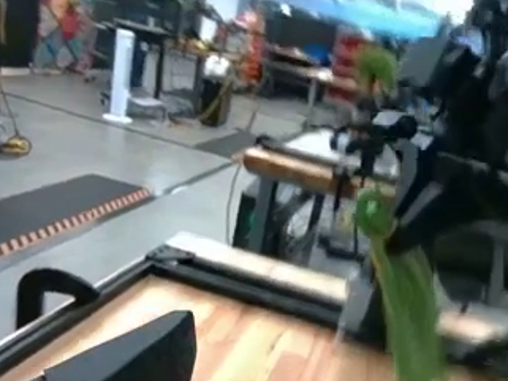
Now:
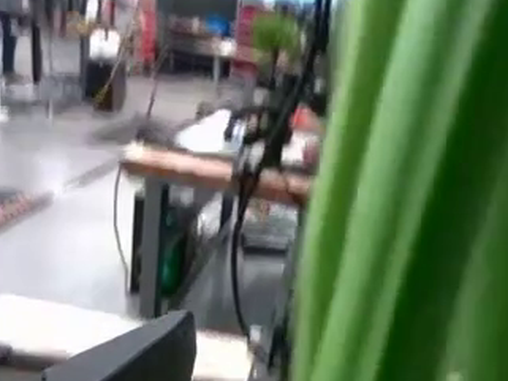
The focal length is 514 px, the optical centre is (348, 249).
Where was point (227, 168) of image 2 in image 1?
[328, 172]
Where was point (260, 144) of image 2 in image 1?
[358, 154]
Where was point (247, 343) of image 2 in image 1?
[346, 282]
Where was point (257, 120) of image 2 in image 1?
[358, 135]
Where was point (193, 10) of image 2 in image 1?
[296, 39]
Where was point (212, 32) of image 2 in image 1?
[312, 59]
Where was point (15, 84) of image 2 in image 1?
[138, 97]
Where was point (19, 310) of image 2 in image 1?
[195, 240]
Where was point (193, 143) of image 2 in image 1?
[302, 149]
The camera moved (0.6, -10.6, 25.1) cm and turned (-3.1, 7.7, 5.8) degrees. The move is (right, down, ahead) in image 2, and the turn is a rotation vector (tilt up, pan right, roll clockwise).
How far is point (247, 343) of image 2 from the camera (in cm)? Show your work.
Same point in image 1: (346, 282)
Lens distortion: small
Corrected for the turn = (346, 282) rotated by (3.1, -7.7, -5.8) degrees = (279, 258)
Parallax in y = 258 − 343 = -85 px
Pixels from centre = 258 − 249 = 9 px
Depth = (focal length × move down − pixels from centre × move ahead) ÷ parallax = (514 × (-10.6) − 9 × 25.1) ÷ (-85) = (-5448.4 − 225.9) ÷ (-85) = -5674.3 ÷ (-85) = 66.8 cm
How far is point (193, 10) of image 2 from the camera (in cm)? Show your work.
Same point in image 1: (296, 39)
Lens distortion: small
Corrected for the turn = (296, 39) rotated by (3.1, -7.7, -5.8) degrees = (199, 10)
Parallax in x = 199 − 193 = 6 px, too small to triangulate
Depth by eye ≈ 473.4 cm
